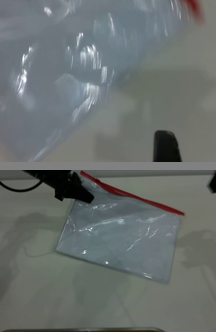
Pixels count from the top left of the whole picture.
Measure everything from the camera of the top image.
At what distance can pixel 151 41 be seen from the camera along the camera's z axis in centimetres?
32.4

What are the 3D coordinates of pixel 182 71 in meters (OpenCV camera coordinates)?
(0.080, -0.010, 0.324)

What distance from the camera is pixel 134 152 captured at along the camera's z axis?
320 millimetres

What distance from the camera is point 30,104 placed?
0.320 metres

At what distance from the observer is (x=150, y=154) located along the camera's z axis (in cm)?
31.9

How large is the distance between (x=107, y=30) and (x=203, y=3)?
0.354ft

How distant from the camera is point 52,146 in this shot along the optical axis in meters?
0.319

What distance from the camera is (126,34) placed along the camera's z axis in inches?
12.76

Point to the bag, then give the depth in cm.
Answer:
(55, 36), 32.2 cm

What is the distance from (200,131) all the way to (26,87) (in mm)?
188

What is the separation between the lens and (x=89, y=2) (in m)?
0.323

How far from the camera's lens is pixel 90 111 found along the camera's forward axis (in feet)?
1.053

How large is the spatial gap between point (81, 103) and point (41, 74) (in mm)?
52

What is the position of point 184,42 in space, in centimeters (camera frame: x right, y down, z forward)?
(8.2, -4.2, 32.5)

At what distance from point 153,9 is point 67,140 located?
0.166 metres
